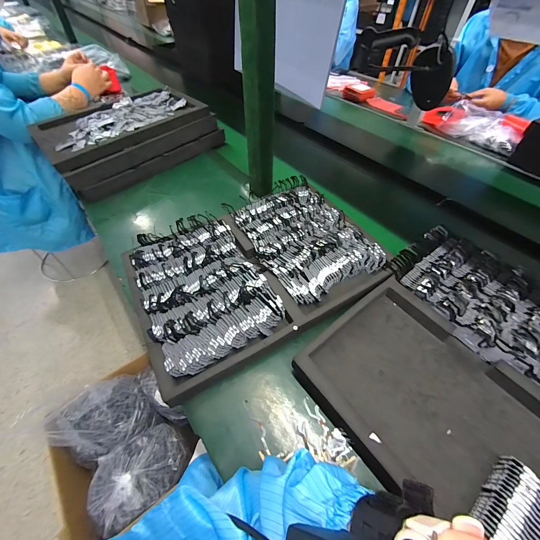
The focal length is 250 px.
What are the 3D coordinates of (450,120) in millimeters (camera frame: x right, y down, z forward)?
(585, -485, 824)

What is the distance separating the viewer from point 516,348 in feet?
1.140

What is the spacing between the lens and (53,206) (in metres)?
1.054

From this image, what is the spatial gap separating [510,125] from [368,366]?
0.895m

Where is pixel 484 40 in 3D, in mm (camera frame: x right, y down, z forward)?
(828, -885, 980)

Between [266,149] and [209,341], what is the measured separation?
403 mm

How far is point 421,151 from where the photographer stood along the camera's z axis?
3.102 feet

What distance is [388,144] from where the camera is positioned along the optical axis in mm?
1045

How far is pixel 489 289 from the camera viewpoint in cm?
41.8

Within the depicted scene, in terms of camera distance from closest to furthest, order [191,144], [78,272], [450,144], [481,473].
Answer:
[481,473]
[191,144]
[450,144]
[78,272]

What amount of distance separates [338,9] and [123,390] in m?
1.259

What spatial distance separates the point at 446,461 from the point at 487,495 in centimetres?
4.1

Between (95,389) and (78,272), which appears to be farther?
(78,272)

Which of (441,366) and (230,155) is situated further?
(230,155)

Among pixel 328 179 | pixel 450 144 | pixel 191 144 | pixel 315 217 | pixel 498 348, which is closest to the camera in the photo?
pixel 498 348

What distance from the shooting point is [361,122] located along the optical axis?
1.091m

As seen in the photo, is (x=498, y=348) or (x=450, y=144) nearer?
(x=498, y=348)

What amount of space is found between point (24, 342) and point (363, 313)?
145.2 centimetres

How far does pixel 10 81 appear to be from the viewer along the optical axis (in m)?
1.016

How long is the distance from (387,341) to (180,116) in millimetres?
772

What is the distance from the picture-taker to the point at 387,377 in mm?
355

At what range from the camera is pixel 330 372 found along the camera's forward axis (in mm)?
351

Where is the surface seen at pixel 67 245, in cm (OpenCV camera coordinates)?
(-97.4, -12.0, 122.4)
